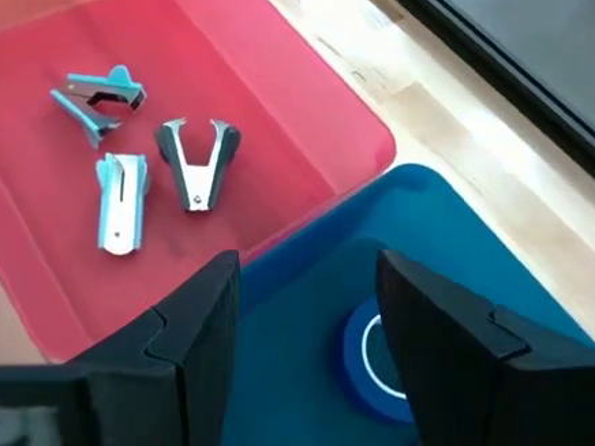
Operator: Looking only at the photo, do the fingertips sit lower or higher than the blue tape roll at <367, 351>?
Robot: Higher.
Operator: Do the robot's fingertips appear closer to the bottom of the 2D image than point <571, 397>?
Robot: No.
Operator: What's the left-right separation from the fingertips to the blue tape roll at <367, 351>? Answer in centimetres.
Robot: Right by 3.3 cm.
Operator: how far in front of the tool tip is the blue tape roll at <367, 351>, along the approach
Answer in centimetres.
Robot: 7.9 cm.
